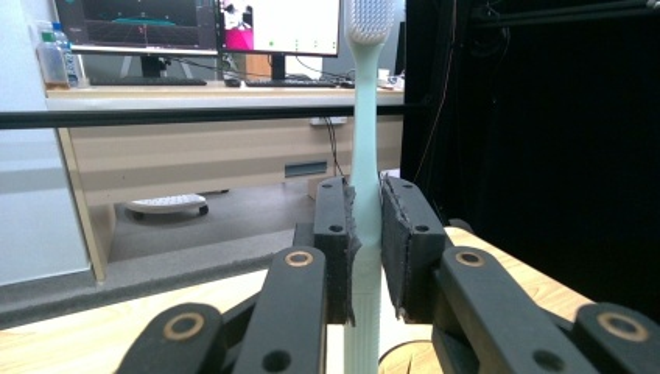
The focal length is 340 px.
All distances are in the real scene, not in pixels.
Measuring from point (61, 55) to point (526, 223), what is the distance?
1813 millimetres

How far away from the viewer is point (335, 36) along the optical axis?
1.839 meters

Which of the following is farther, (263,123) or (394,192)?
(263,123)

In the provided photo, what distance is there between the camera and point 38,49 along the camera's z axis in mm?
1085

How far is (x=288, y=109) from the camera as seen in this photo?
3.835 ft

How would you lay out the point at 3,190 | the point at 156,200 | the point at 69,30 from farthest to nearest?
the point at 156,200
the point at 69,30
the point at 3,190

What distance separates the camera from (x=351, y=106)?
4.099ft

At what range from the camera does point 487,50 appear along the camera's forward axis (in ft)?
4.431

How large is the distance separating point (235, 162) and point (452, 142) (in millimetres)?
973

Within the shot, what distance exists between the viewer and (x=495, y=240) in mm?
1479

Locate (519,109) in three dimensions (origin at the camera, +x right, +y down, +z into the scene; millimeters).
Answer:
(735, -301, 1307)

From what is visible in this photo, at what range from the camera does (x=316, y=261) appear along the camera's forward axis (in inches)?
2.79

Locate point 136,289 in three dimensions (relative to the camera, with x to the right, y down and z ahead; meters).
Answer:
(-0.803, 0.421, 1.388)

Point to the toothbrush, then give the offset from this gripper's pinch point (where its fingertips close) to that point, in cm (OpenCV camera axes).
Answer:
[366, 194], offset (0.3, -0.5, 0.4)

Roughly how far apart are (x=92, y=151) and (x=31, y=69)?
1.038 feet

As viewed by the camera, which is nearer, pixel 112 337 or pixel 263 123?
pixel 112 337

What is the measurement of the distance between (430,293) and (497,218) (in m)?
1.548

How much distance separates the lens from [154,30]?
156.5 cm

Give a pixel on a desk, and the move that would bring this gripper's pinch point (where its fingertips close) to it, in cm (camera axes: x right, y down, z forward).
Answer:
(193, 147), offset (-57.8, -17.4, 129.0)
